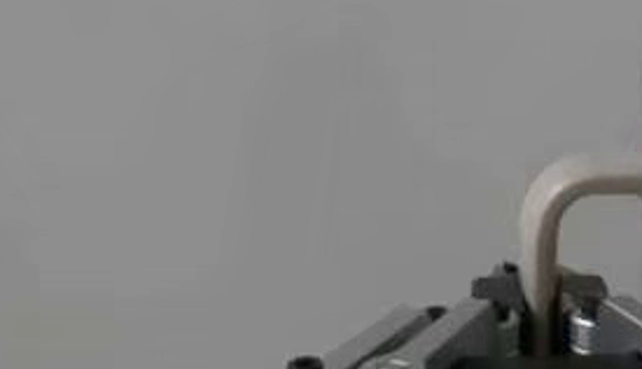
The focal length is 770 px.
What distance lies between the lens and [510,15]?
0.477 meters

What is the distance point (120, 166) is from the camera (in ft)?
1.775

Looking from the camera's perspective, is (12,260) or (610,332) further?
(12,260)

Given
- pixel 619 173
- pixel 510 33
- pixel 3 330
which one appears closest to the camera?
pixel 619 173

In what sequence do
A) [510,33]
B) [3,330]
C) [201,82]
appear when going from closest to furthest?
[510,33] → [201,82] → [3,330]

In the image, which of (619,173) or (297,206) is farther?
(297,206)

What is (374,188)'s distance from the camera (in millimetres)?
506

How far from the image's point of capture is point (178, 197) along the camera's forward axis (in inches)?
21.01

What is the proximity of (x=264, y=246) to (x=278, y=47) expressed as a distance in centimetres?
12.9

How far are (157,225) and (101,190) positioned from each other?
0.143 ft

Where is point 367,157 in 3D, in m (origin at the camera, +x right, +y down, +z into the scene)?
(0.031, -0.018, 0.505)

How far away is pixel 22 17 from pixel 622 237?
0.418 metres

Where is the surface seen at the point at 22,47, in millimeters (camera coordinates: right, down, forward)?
(-191, -91, 550)

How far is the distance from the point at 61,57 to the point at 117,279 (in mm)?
149

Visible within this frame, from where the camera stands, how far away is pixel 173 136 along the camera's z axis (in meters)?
0.531

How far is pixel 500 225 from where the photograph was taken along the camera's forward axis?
490 millimetres

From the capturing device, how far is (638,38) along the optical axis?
462 millimetres

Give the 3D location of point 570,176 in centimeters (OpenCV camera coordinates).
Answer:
(6.7, -0.2, 19.9)

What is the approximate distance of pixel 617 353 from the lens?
17.5cm

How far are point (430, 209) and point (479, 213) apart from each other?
0.032 metres

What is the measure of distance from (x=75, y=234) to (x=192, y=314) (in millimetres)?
92

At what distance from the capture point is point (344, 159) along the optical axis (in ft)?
1.668
